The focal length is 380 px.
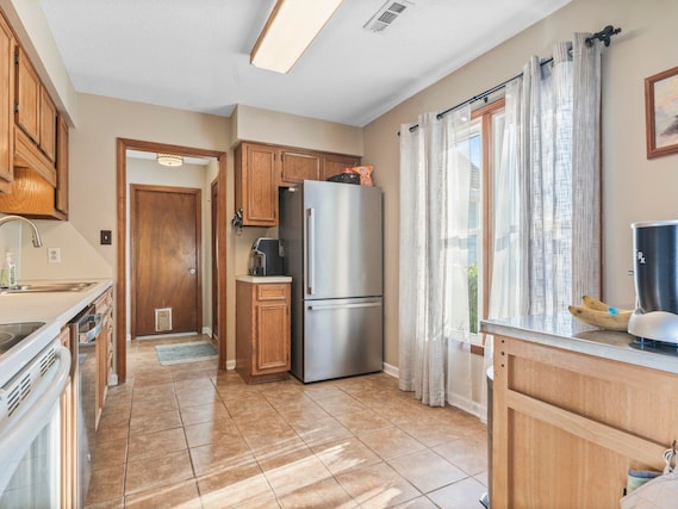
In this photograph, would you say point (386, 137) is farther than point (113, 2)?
Yes

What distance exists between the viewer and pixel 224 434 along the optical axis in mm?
2324

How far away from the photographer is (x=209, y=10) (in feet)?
6.83

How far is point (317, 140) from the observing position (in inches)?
149

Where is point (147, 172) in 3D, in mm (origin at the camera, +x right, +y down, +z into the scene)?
(-2607, -1117, 5091)

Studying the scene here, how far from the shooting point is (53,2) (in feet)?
6.58

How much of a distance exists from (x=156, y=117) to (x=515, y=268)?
3189 mm

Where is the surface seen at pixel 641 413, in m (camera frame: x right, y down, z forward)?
(0.72, 0.38, 0.91)

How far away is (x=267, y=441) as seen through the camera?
2235 mm

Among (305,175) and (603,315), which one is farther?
(305,175)

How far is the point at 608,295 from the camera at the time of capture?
1.85 meters

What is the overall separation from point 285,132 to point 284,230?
3.08 ft

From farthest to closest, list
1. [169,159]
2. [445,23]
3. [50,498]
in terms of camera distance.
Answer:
[169,159]
[445,23]
[50,498]

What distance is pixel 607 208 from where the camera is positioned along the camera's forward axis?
72.9 inches

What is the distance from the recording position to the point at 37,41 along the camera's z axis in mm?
1964

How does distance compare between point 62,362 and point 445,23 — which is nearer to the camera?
point 62,362

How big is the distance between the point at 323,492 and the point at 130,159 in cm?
486

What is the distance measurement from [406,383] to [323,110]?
2548mm

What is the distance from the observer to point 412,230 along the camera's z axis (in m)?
3.06

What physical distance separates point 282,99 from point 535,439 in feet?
10.1

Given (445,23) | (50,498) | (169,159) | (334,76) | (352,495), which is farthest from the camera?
(169,159)

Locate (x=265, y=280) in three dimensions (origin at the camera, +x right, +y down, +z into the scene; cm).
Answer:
(-64, 22, 323)

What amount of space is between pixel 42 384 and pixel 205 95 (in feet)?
9.25
